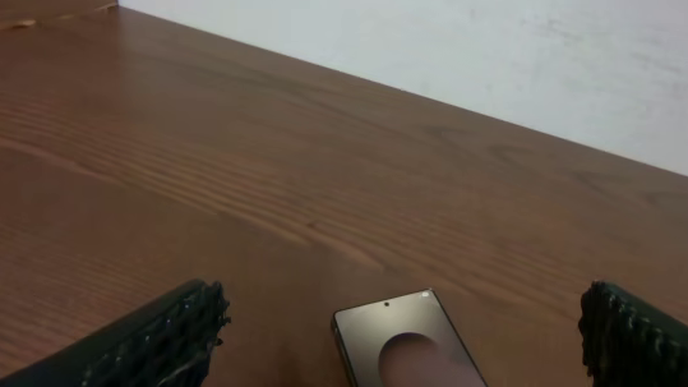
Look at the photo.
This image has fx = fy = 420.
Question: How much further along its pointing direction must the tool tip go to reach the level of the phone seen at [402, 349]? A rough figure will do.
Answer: Projected onto the approach axis, the distance from the fingertips to the phone seen at [402, 349] comes to 4 inches.

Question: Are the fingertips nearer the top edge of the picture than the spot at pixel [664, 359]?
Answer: Yes.

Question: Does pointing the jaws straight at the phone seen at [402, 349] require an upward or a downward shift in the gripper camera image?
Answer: For the jaws to point directly at the phone seen at [402, 349], the camera frame direction is down.

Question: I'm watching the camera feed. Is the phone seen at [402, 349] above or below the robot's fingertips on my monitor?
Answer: In the frame, the phone seen at [402, 349] is below the robot's fingertips.

